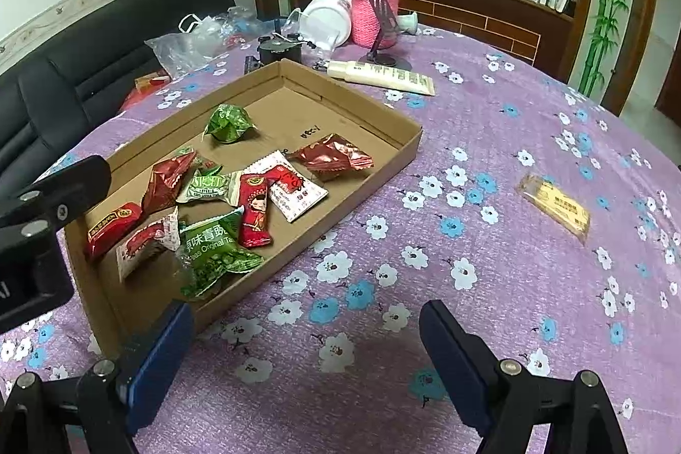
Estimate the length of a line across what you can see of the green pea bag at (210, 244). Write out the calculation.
Real size ≈ 3.9 cm
Opposite edges: (201, 221), (222, 275)
Size in the image = √((222 - 201)² + (275 - 221)²) = 58 px
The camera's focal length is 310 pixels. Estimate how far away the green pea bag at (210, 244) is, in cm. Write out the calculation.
Distance = focal length × real size / size in the image = 310 × 3.9 / 58 = 20.8 cm
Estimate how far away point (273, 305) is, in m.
0.20
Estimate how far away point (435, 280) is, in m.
0.21
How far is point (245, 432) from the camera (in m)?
0.15
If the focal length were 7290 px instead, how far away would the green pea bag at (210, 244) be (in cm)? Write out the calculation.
Distance = focal length × real size / size in the image = 7290 × 3.9 / 58 = 490.2 cm
